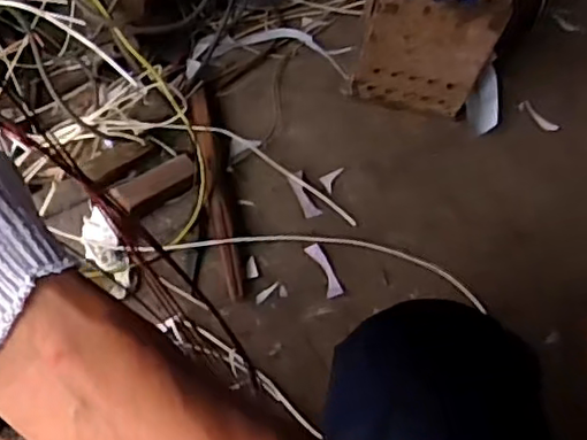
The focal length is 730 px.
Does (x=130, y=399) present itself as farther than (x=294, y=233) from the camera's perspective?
No

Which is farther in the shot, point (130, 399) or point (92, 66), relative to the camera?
point (92, 66)

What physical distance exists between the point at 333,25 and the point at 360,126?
0.23m

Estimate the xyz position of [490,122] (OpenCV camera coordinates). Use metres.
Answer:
(0.324, -0.166, 1.308)

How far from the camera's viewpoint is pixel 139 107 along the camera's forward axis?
1214mm

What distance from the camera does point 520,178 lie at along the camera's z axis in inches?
46.75

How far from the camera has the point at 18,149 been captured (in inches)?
42.76

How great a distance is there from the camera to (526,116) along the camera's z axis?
4.336 feet

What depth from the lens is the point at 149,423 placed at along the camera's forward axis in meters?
0.28

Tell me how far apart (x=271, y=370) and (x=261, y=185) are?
0.30m

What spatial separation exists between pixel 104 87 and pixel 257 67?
11.07 inches

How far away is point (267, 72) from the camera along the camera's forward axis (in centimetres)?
127.7

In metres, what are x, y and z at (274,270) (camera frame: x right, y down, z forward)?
(-0.033, 0.075, 1.085)

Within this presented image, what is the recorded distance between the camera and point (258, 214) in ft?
3.71

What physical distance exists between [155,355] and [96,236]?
0.80 meters

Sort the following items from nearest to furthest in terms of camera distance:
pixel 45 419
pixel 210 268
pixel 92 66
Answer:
pixel 45 419, pixel 210 268, pixel 92 66

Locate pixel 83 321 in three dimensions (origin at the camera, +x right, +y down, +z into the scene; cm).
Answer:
(-8.3, 4.0, 27.6)

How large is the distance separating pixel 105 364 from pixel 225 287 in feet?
2.54

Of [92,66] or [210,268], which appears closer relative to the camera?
[210,268]

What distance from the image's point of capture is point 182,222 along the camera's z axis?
1.11 meters

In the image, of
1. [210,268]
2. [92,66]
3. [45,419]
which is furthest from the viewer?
[92,66]

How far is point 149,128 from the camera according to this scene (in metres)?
1.13

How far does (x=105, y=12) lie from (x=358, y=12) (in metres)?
0.51
